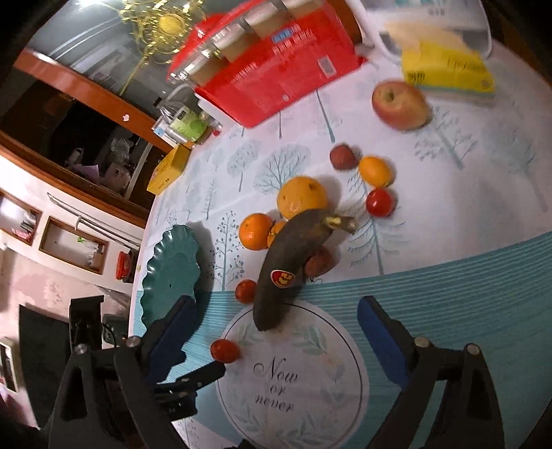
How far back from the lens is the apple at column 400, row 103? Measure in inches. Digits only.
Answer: 6.2
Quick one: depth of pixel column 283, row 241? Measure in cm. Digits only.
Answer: 17.8
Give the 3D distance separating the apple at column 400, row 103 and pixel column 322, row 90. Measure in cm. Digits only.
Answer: 21.0
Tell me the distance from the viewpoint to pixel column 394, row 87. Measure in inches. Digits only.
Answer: 6.2
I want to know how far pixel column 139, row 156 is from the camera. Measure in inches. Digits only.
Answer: 51.8
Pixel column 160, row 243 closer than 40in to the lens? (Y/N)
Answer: Y
